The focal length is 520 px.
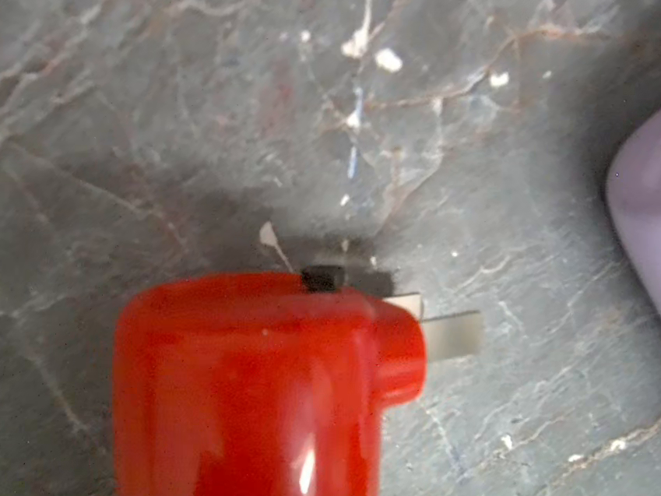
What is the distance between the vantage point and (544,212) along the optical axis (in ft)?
0.343

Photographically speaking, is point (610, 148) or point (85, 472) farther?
point (610, 148)

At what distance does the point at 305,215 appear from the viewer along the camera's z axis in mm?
86

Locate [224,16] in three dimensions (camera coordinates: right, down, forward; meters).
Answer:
(-0.016, -0.030, 0.076)

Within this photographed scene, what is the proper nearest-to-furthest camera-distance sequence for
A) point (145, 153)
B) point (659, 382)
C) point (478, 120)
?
point (145, 153)
point (478, 120)
point (659, 382)

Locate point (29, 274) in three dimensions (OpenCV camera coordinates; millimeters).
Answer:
(-44, 4, 70)

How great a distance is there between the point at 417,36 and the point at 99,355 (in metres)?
0.068

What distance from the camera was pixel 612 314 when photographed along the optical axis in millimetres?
116

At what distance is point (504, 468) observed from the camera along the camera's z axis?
11.4 centimetres

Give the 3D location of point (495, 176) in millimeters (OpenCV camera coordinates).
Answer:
(27, -11, 99)

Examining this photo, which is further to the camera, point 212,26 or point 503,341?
point 503,341

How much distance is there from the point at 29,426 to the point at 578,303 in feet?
0.341

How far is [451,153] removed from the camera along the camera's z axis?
0.310ft

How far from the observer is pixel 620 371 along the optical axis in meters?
0.121

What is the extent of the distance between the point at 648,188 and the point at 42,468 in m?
0.110

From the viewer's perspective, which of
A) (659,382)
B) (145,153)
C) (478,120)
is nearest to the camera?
(145,153)

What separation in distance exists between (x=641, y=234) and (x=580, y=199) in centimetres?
1.2

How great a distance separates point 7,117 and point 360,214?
0.055 m

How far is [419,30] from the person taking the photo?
88 mm

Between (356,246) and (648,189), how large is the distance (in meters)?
0.050

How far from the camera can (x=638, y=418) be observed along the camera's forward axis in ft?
0.414

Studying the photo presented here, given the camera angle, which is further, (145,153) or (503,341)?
(503,341)

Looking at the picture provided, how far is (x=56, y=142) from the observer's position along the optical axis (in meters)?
0.069
